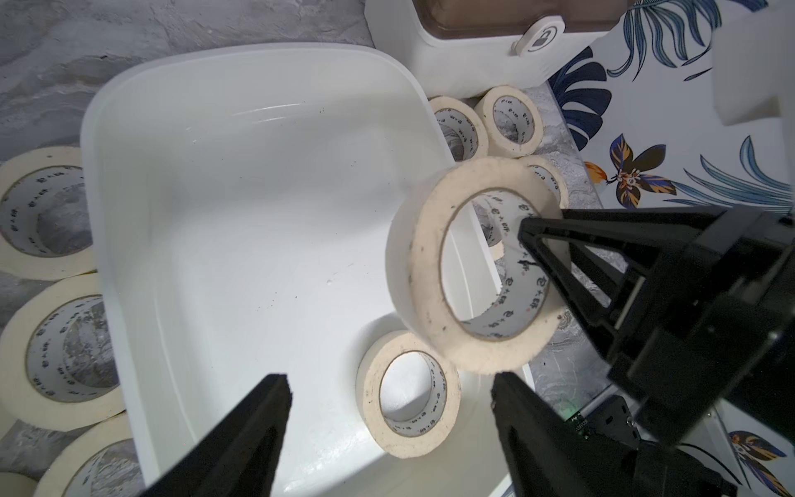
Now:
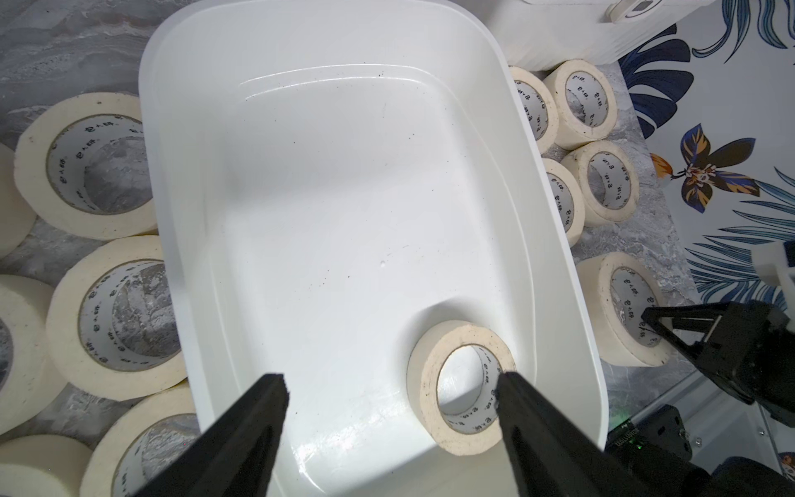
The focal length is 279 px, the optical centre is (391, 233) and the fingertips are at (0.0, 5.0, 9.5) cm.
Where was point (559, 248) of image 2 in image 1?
[483, 259]
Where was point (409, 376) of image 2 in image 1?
[357, 387]
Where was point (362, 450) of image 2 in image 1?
[315, 463]
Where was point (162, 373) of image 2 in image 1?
[107, 401]
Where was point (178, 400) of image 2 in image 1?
[123, 426]
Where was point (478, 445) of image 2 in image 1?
[422, 447]
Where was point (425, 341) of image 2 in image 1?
[371, 353]
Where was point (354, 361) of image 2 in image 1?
[303, 377]
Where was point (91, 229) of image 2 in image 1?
[40, 271]
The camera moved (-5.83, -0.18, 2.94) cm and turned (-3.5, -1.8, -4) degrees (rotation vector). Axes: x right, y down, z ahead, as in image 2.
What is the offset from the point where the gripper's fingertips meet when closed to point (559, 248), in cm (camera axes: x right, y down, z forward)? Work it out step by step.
Match in image 1: (483, 259)
Lens distortion: small
With the camera's turn undone = (483, 259) rotated by (3.5, 1.8, 4) degrees = (491, 249)
Disparity in x = 491 - 559 = -68 px
Pixels from centre = 491 - 391 = 100 px
Depth = (focal length × move right - pixels from centre × move ahead) / disparity = (279 × (-5.83) - 100 × 2.94) / (-68) = (-1626.57 - 294) / (-68) = -1920.57 / (-68) = 28.2 cm
Right of the camera ≈ 17.1 cm
Down from the camera ≈ 1.4 cm
From the fingertips = (right, down, depth) - fingertips = (17.1, 1.4, 28.2) - (0.0, 5.0, 9.5) = (17.1, -3.6, 18.7) cm
Is that point where the fingertips would close? no
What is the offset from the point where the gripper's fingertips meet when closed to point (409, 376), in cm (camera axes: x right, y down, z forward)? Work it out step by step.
Match in image 1: (357, 387)
Lens distortion: small
With the camera's turn undone = (357, 387) rotated by (3.5, 1.8, 4) degrees = (357, 363)
Disparity in x = 357 - 409 = -52 px
Pixels from centre = 357 - 391 = -34 px
Depth = (focal length × move right - pixels from centre × move ahead) / disparity = (279 × (-5.83) - (-34) × 2.94) / (-52) = (-1626.57 - (-99.96)) / (-52) = -1526.61 / (-52) = 29.4 cm
Right of the camera ≈ 1.9 cm
Down from the camera ≈ 14.1 cm
From the fingertips = (right, down, depth) - fingertips = (1.9, 14.1, 29.4) - (0.0, 5.0, 9.5) = (1.9, 9.1, 19.9) cm
Is that point where the fingertips would close? no
